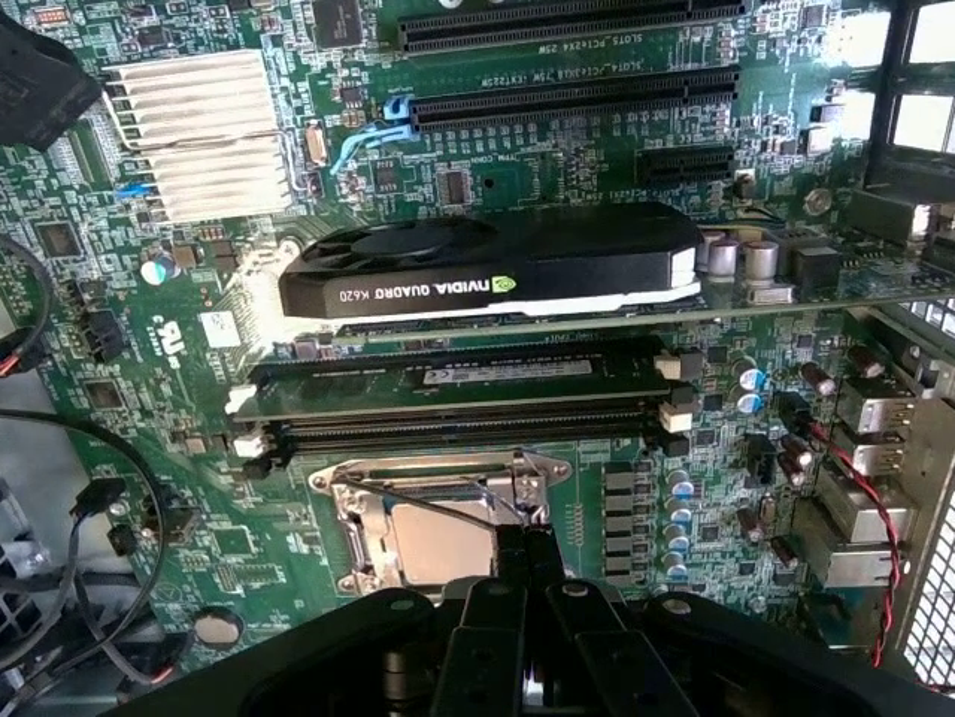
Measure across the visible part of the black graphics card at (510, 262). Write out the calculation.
Actual size ≈ 8.7 cm
Edge pixels: (280, 277), (694, 251)
Size in pixels = sqrt((694 - 280)^2 + (277 - 251)^2) = 415 px
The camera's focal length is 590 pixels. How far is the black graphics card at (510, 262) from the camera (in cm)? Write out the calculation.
Depth = focal length * actual size / size in pixels = 590 * 8.7 / 415 = 12.4 cm
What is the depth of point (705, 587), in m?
0.249
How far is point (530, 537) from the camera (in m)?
0.141
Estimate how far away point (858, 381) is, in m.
0.198
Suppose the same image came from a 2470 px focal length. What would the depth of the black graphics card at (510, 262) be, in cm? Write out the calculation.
Depth = focal length * actual size / size in pixels = 2470 * 8.7 / 415 = 51.8 cm
